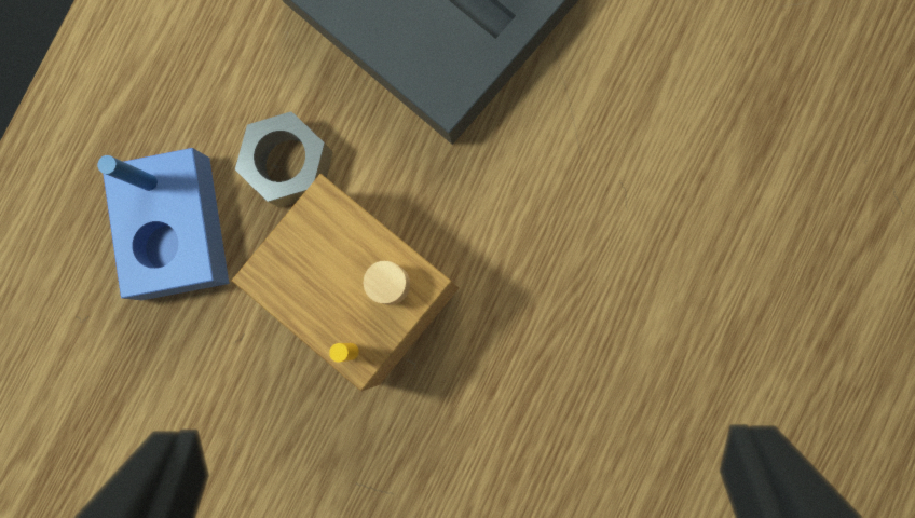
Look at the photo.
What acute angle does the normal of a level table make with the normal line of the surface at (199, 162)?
89°.
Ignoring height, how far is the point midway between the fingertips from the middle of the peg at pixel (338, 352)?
6.3 cm.
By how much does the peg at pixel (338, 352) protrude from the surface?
2.4 cm.
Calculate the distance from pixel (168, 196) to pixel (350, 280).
10.5 cm.
